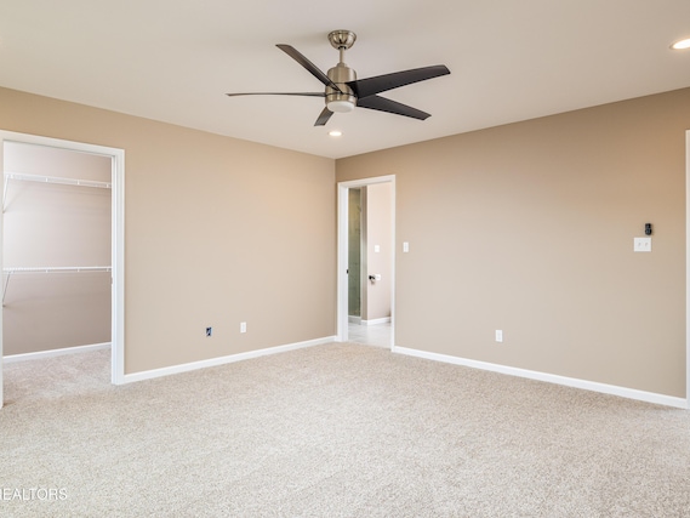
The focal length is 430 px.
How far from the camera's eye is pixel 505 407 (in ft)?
11.2

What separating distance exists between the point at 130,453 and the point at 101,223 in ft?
12.5

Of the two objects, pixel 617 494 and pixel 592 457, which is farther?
pixel 592 457

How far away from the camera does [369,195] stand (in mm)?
7449

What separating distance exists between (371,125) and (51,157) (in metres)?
3.80

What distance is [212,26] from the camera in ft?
8.07

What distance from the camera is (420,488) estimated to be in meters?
2.22

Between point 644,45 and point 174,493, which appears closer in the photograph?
point 174,493

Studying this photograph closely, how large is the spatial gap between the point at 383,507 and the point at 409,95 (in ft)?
9.59

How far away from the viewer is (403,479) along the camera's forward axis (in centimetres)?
231

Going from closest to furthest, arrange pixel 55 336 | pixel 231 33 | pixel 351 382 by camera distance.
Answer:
pixel 231 33, pixel 351 382, pixel 55 336

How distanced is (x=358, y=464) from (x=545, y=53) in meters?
2.80

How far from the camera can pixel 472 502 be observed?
2095 mm

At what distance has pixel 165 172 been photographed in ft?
14.2

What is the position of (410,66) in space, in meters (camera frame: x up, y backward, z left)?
(1.34, -3.00, -0.46)

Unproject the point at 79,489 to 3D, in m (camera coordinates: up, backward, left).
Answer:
(-1.18, -2.21, 1.37)

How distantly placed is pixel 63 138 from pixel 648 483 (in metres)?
4.80

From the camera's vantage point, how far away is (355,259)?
7652 millimetres

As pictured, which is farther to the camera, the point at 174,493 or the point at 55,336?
the point at 55,336

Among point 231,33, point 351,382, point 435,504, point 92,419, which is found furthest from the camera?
point 351,382

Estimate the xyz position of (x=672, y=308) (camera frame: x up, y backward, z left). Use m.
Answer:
(-0.40, -3.43, -2.62)

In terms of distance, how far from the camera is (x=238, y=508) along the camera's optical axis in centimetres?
204

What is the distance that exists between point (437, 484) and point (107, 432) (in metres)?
2.20
